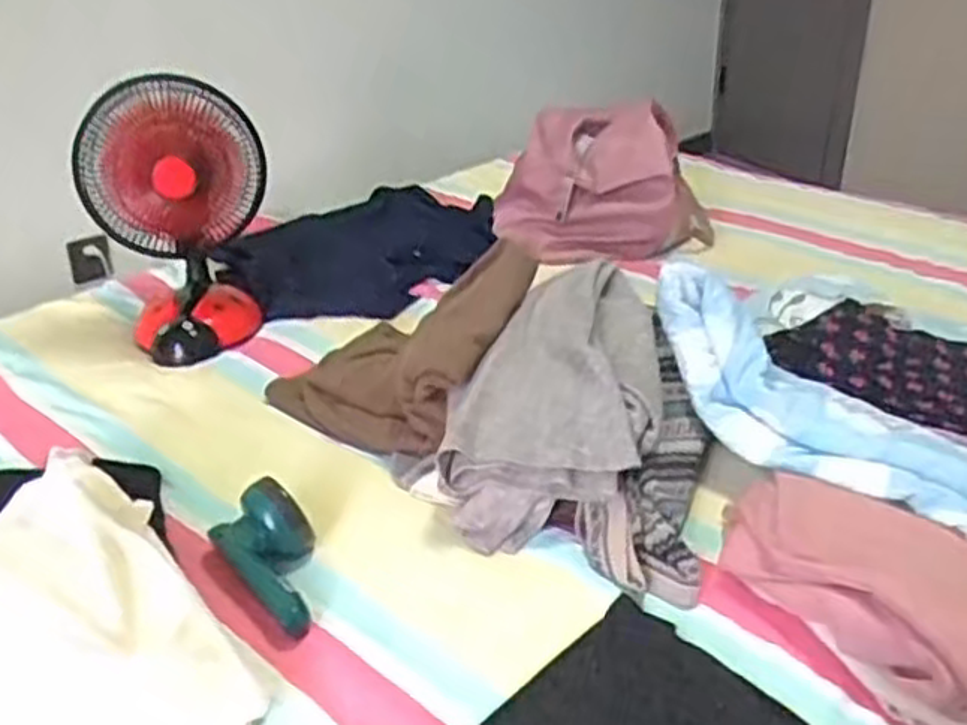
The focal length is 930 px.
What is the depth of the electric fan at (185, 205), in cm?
110.2
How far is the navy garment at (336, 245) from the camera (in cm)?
140.5
